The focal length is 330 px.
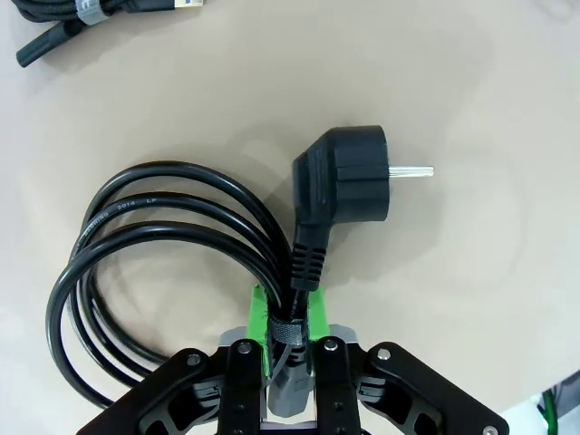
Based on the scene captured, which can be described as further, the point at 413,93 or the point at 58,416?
the point at 58,416

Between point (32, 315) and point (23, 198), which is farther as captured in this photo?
point (32, 315)

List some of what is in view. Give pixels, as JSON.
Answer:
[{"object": "thick black cable", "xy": [137, 236]}]

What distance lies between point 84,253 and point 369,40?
14.9cm

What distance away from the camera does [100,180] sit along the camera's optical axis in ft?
0.452

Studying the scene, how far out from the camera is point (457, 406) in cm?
7.5

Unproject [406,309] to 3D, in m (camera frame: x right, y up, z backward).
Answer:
(0.065, -0.046, -0.169)

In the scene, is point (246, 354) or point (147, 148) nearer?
point (246, 354)

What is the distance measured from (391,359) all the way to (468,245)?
9.3 centimetres

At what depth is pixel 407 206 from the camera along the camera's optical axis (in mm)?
149

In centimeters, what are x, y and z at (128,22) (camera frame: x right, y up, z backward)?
(-7.1, 9.1, -11.5)

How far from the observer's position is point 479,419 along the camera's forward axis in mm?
69

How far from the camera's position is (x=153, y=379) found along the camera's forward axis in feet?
0.291

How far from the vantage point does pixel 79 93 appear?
124 mm

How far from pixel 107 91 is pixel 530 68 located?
214 mm

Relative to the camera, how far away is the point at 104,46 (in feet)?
0.386

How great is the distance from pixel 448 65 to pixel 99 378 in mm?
273

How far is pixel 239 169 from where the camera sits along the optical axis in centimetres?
14.0
